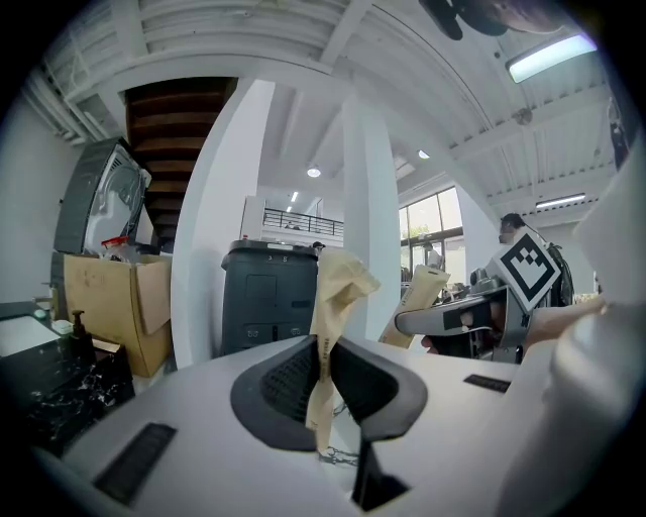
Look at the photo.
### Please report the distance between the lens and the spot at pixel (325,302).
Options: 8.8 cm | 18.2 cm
8.8 cm

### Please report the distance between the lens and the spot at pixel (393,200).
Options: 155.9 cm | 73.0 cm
73.0 cm

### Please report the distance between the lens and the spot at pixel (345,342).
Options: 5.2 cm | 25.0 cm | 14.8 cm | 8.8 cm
8.8 cm

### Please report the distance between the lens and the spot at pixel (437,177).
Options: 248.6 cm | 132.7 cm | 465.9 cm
465.9 cm

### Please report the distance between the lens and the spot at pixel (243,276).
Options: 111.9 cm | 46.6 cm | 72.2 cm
72.2 cm

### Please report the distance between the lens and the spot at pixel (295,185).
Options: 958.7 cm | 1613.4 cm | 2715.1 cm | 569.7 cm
569.7 cm

